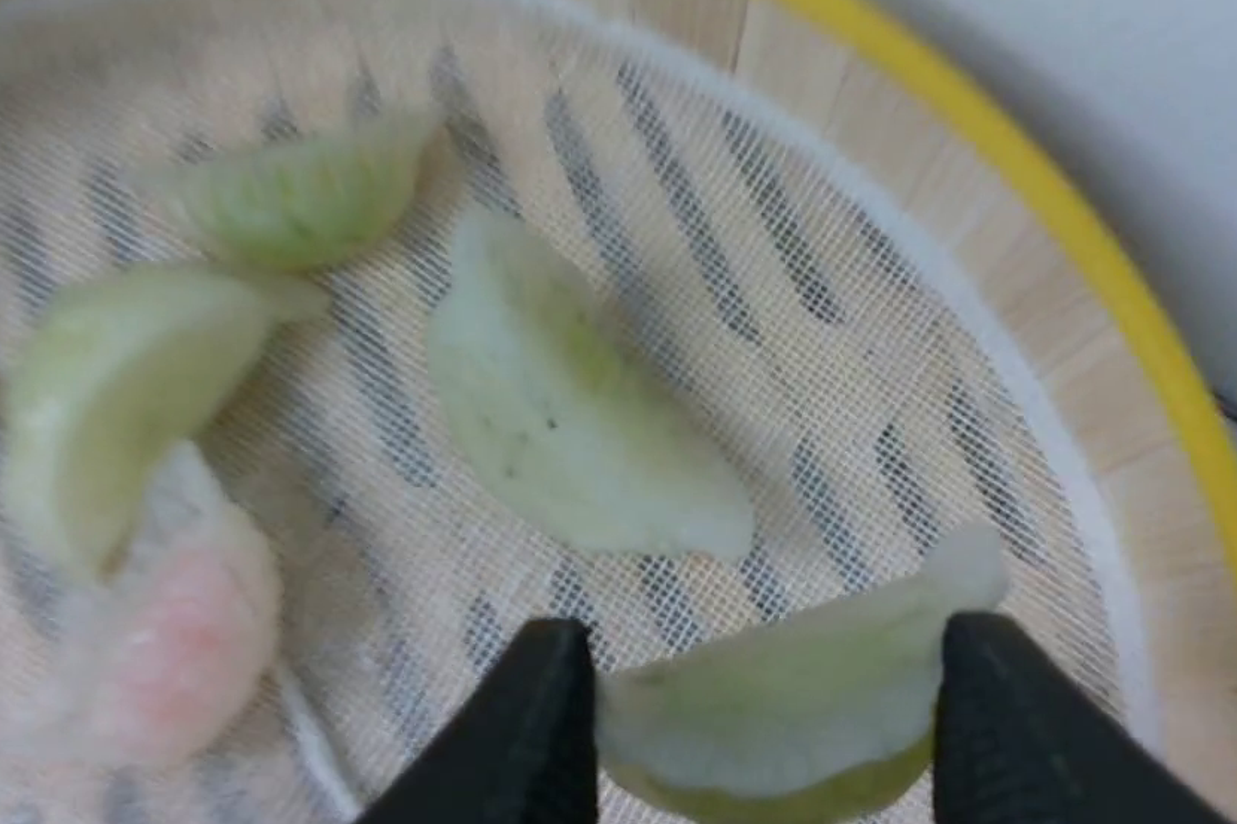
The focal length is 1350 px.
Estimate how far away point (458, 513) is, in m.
0.20
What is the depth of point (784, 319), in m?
0.22
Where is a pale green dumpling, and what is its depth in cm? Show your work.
Location: (587, 450)
Edges: (452, 278), (671, 553)
Span in the image = √((671 − 452)² + (553 − 278)²) = 352 px
Actual span ≈ 5.0 cm
Depth = focal length × actual span ÷ span in the image = 1350 × 5.0 ÷ 352 = 19.2 cm
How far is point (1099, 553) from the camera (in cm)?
21.2
